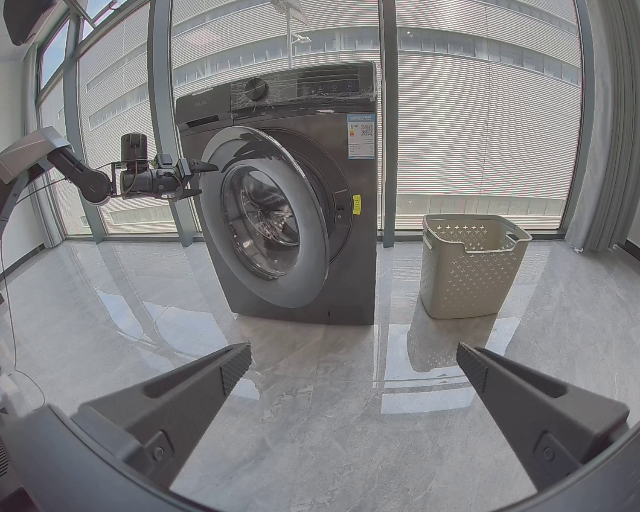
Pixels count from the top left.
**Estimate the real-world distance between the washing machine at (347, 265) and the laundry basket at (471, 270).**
approximately 41.8 cm

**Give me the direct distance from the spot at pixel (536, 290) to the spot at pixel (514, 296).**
approximately 15.8 cm

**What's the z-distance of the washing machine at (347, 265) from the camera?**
approximately 67.3 cm

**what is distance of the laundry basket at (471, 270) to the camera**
approximately 63.8 cm

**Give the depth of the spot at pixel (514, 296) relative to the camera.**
approximately 78.3 cm

